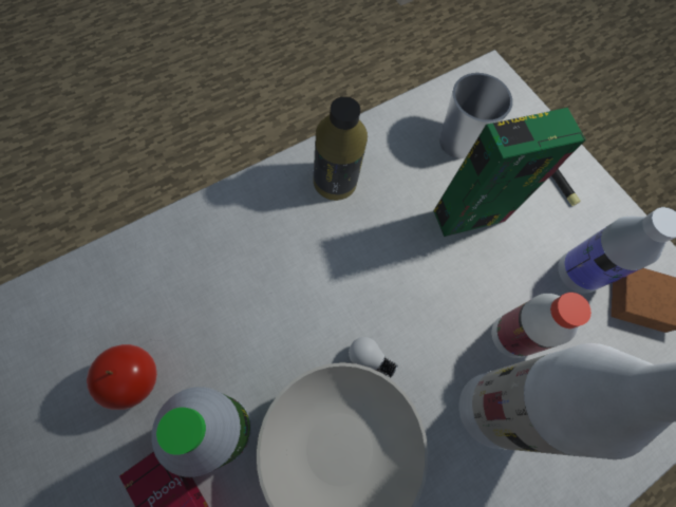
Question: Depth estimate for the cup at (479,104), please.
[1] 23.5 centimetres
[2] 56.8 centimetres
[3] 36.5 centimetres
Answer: [2] 56.8 centimetres

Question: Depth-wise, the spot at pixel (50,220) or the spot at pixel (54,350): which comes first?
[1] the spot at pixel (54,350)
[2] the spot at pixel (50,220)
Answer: [1] the spot at pixel (54,350)

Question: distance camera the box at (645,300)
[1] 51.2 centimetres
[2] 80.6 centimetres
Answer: [1] 51.2 centimetres

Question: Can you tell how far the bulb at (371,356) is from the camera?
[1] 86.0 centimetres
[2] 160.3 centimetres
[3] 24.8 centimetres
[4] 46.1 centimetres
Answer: [4] 46.1 centimetres

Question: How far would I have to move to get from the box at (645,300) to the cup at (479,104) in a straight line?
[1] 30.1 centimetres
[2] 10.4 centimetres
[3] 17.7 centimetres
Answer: [1] 30.1 centimetres

